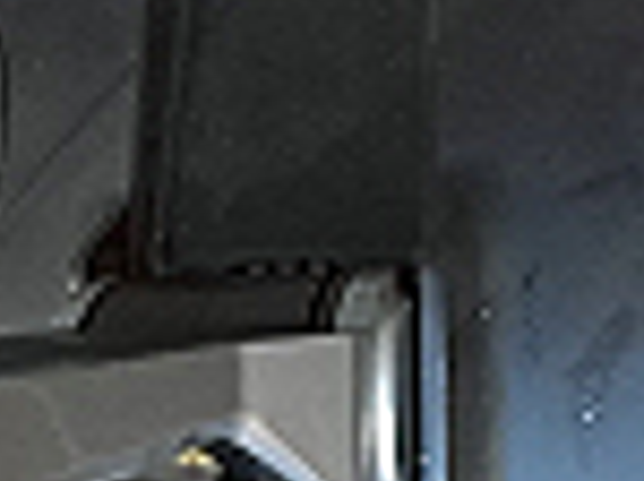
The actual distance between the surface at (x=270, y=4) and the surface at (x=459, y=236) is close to 21.8 cm.
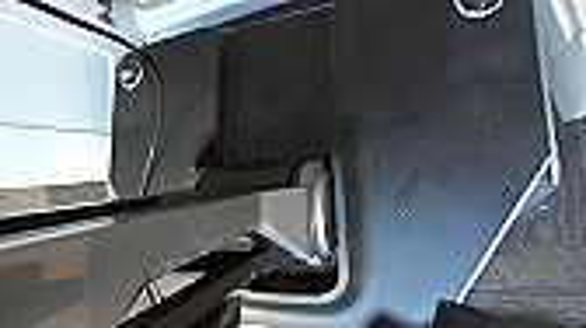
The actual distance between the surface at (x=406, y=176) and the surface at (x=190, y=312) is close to 29.1 cm.
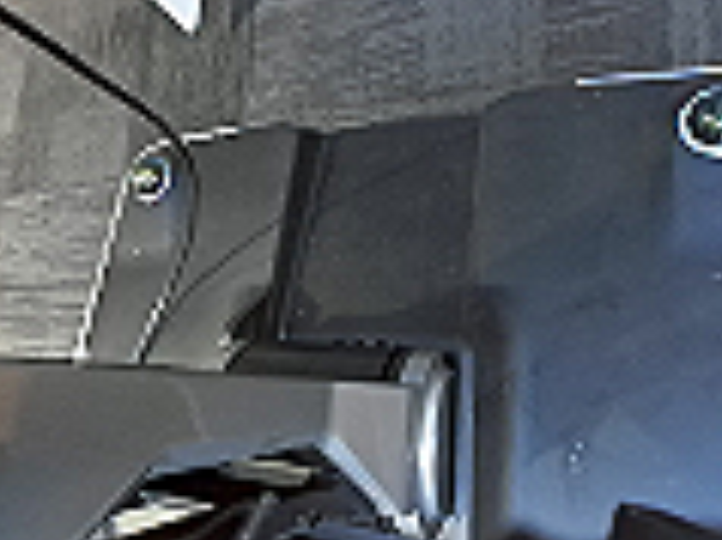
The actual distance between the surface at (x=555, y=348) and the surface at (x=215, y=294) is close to 31.5 cm.
